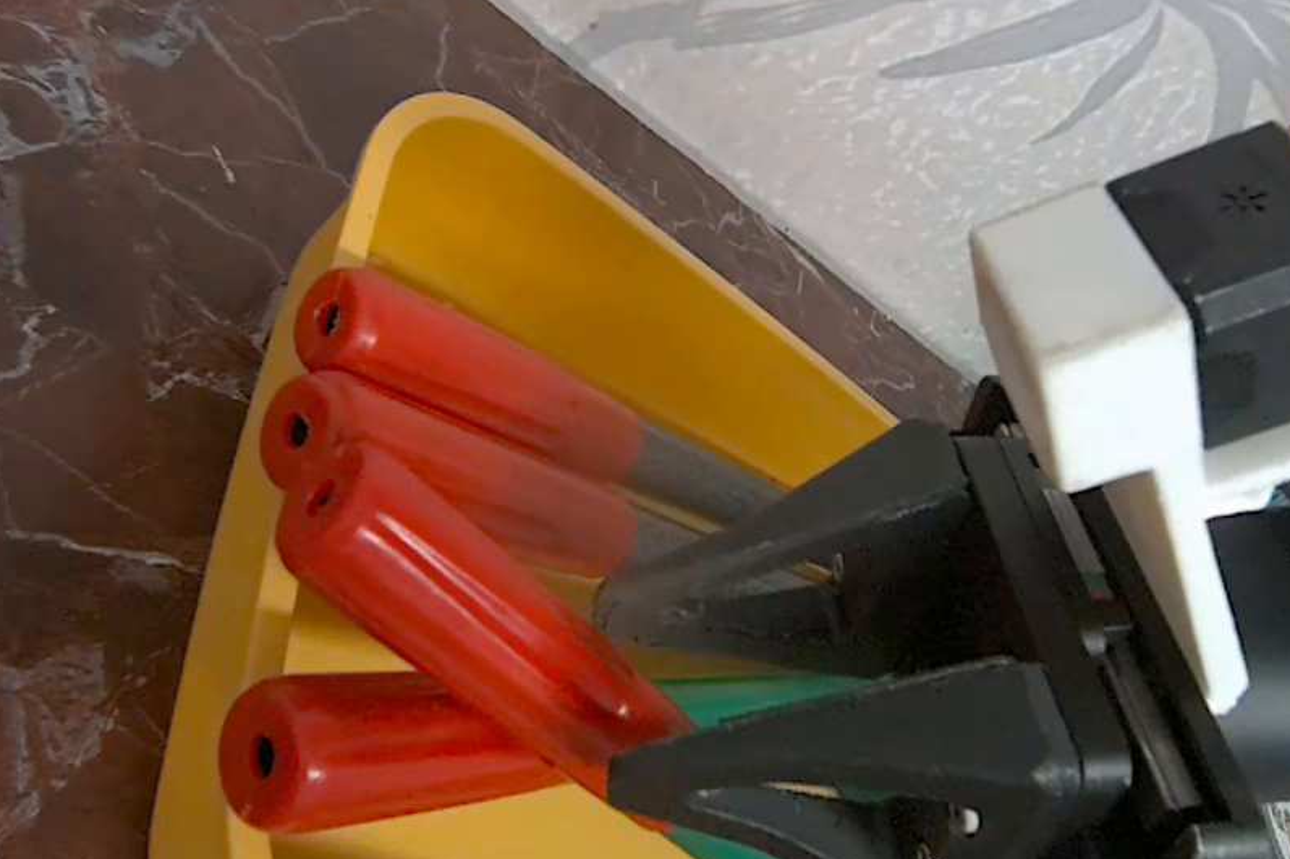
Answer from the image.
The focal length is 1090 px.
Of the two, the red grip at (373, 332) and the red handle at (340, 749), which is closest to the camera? The red handle.
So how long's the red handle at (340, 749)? 50 mm.
